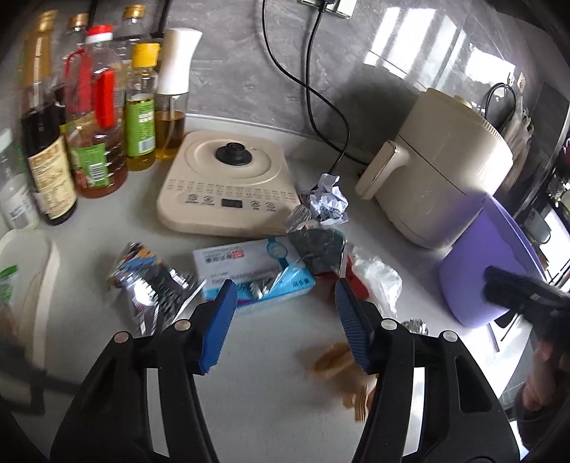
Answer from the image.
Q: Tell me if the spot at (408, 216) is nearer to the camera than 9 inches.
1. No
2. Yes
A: 1
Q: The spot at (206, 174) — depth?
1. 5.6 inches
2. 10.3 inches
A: 2
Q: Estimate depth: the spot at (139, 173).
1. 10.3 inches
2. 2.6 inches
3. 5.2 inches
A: 1
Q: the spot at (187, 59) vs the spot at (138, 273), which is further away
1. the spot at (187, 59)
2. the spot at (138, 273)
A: 1
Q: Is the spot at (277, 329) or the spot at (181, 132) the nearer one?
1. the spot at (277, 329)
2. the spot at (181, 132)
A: 1
